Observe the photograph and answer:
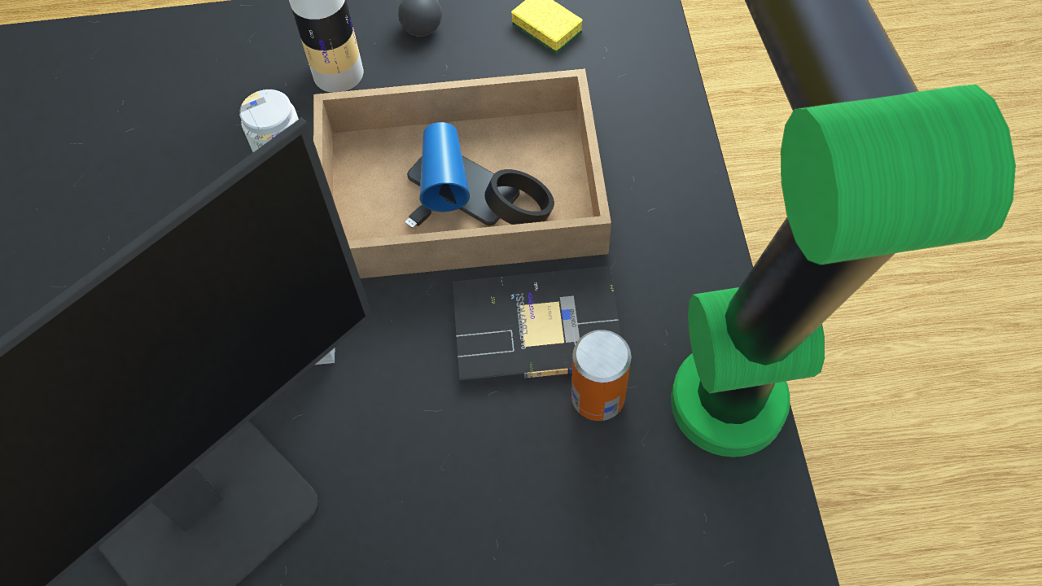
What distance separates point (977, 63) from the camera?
232.1 cm

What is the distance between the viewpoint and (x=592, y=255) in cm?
133.1

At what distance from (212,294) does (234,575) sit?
1.311 feet

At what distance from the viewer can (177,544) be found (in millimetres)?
1145

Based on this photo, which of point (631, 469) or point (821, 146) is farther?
point (631, 469)

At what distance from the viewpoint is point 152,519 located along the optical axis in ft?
3.81

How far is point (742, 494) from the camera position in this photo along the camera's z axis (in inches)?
45.84

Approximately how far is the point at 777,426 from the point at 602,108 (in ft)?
1.79

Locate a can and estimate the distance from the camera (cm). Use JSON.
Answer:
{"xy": [600, 374], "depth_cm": 111.1}

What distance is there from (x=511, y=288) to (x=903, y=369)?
3.324 feet

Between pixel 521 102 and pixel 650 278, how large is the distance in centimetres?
32.6

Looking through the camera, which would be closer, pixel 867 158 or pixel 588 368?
pixel 867 158

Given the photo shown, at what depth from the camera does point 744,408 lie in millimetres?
1129

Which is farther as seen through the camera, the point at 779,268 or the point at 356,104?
the point at 356,104

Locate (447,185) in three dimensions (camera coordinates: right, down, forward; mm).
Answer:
(-102, -148, 1381)

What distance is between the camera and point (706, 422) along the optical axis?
46.17 inches

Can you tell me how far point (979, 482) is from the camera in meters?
1.83

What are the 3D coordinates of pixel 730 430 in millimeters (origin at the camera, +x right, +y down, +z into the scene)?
(246, 161, 1167)
